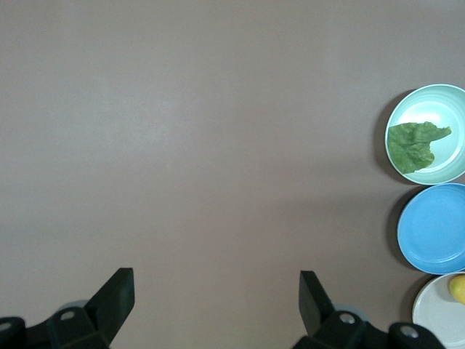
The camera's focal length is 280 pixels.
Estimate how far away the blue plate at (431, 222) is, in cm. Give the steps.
Real size ≈ 18.3 cm
Edge pixels: (431, 187), (431, 273)
Apparent size = 273 − 187 = 86 px
Distance = focal length × real size / apparent size = 280 × 18.3 / 86 = 59.6 cm
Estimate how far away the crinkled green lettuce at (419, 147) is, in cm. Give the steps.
Real size ≈ 9.4 cm
Edge pixels: (418, 123), (420, 169)
Apparent size = √((420 − 418)² + (169 − 123)²) = 46 px
Distance = focal length × real size / apparent size = 280 × 9.4 / 46 = 57.2 cm
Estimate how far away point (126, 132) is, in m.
0.580
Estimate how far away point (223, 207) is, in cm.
59.9
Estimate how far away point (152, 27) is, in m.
0.556
